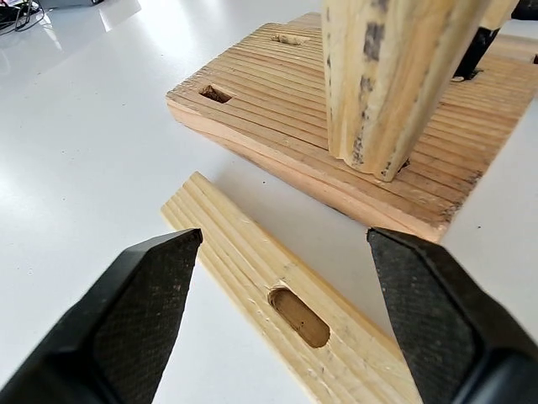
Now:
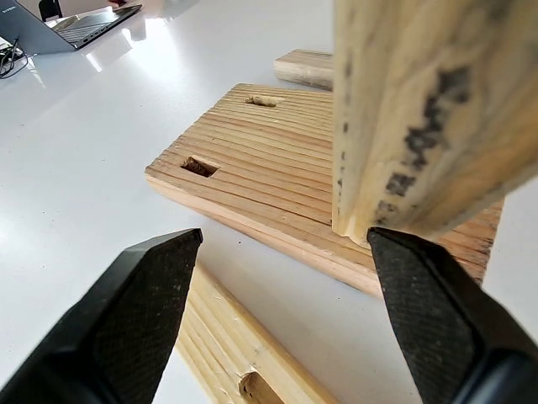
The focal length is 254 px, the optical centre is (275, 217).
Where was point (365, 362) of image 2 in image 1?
hidden
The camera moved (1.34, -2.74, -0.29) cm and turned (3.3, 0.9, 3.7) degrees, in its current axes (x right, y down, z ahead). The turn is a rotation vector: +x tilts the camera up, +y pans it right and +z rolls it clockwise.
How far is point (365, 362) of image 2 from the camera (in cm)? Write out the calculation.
Same point in image 1: hidden, so can't triangulate
Estimated depth ≈ 11.5 cm
